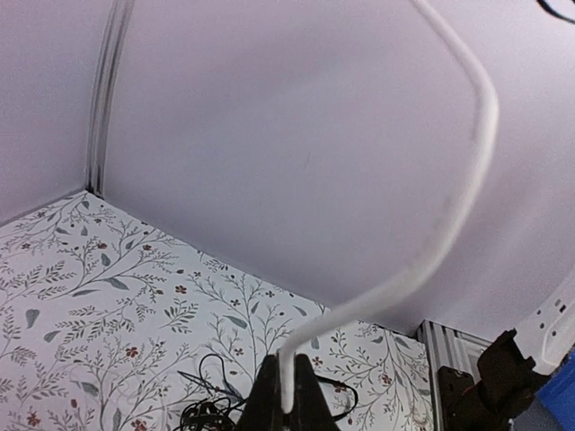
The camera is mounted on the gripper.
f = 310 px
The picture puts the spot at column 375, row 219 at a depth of forty-seven centimetres.
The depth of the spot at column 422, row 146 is forty-one centimetres.
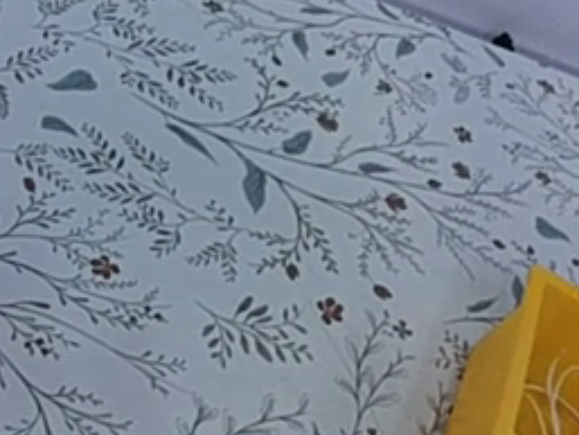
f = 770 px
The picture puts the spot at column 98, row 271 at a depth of thirty-nine centimetres.
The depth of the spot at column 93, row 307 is thirty-eight centimetres.
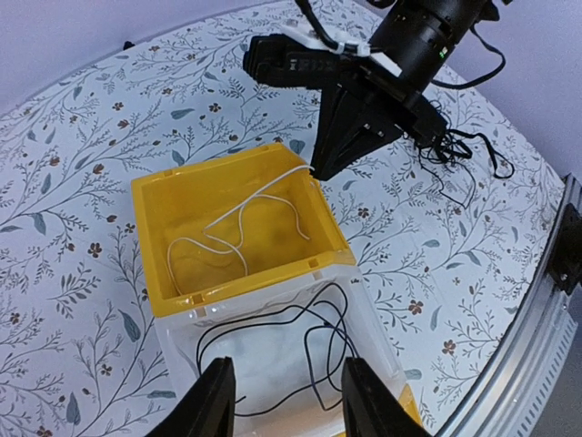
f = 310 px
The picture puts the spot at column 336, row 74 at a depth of sixteen centimetres.
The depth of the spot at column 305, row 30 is fifteen centimetres.
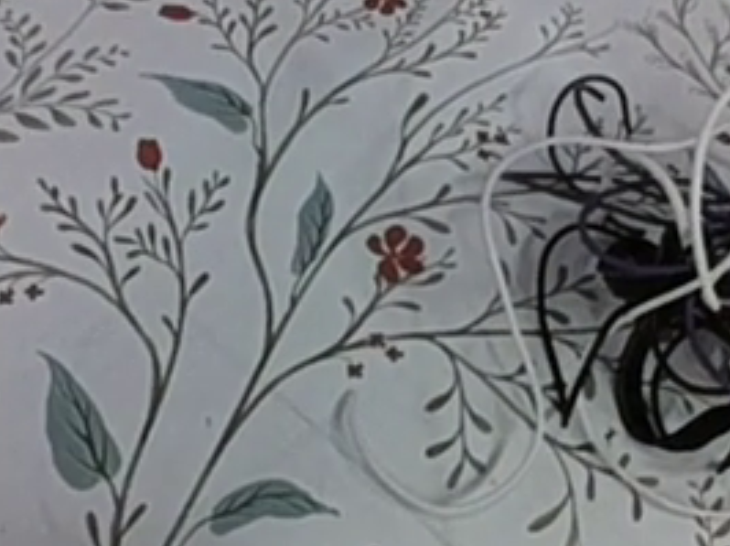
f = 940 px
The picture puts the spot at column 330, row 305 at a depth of twenty-three centimetres.
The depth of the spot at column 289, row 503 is twenty centimetres.
